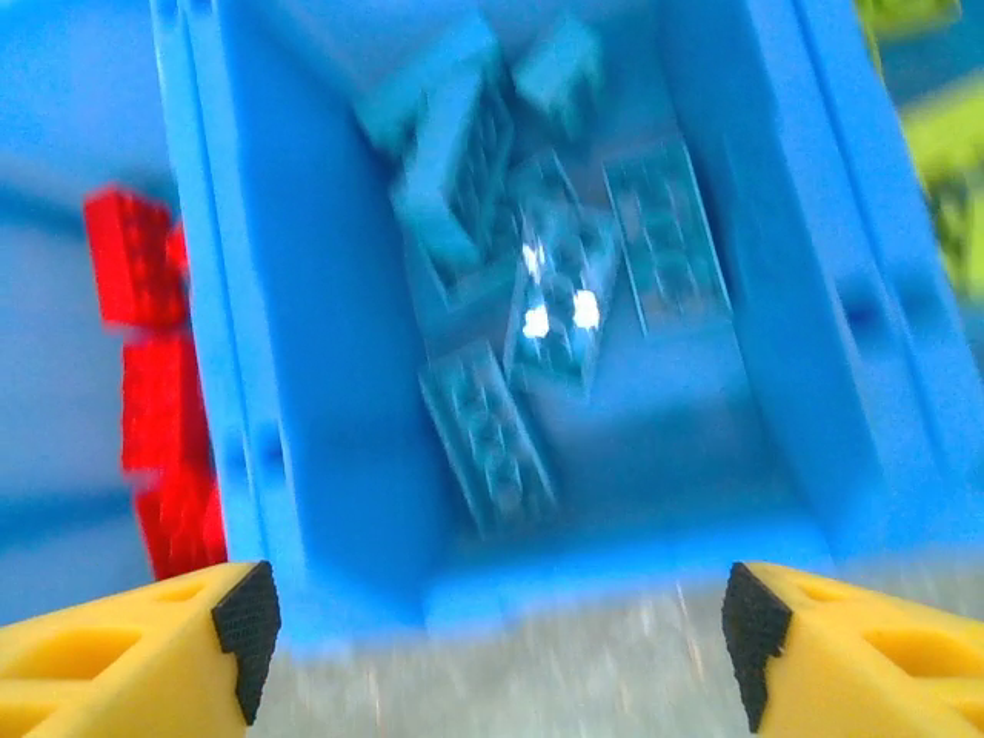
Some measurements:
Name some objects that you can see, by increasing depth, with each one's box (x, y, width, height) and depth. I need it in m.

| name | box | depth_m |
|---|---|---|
| blue plastic bin | [796, 0, 188, 490] | 0.126 |
| blue plastic bin | [152, 0, 832, 649] | 0.161 |
| teal toy brick | [606, 138, 124, 194] | 0.218 |
| teal toy brick | [394, 66, 120, 222] | 0.223 |
| teal toy brick | [504, 201, 117, 194] | 0.224 |
| teal toy brick | [514, 15, 90, 126] | 0.225 |
| teal toy brick | [421, 341, 136, 194] | 0.230 |
| blue plastic bin | [0, 0, 177, 626] | 0.242 |
| teal toy brick | [355, 14, 149, 146] | 0.250 |
| red toy brick | [135, 469, 93, 111] | 0.261 |
| red toy brick | [121, 332, 90, 140] | 0.270 |
| red toy brick | [83, 188, 106, 139] | 0.270 |

